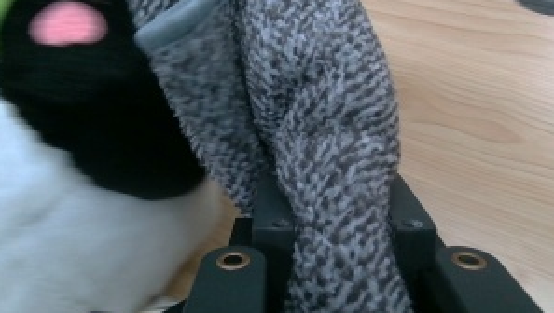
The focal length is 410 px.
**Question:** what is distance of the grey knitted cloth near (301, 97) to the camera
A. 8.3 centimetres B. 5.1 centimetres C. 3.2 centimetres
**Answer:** A

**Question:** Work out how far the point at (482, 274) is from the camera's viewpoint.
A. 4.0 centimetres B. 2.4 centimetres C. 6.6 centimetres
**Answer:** C

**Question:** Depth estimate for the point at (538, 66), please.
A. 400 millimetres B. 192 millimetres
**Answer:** B

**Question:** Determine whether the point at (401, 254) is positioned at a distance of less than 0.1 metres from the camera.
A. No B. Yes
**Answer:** B

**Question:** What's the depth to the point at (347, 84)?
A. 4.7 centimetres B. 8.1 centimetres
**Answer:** B

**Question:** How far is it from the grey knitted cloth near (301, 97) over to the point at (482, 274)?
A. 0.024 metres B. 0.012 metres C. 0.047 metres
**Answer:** C

